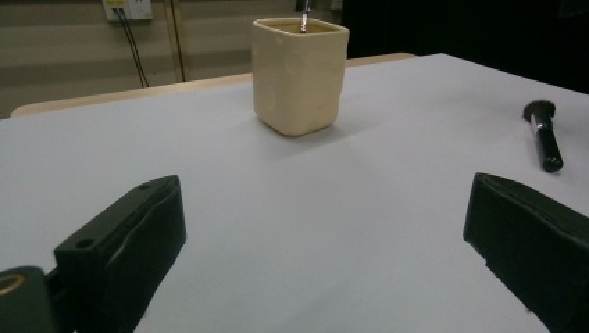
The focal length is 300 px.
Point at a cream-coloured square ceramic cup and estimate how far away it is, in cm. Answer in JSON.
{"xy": [299, 58], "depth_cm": 27.8}
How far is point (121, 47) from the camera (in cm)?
123.6
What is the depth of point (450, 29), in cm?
115.7
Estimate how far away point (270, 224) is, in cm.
22.6
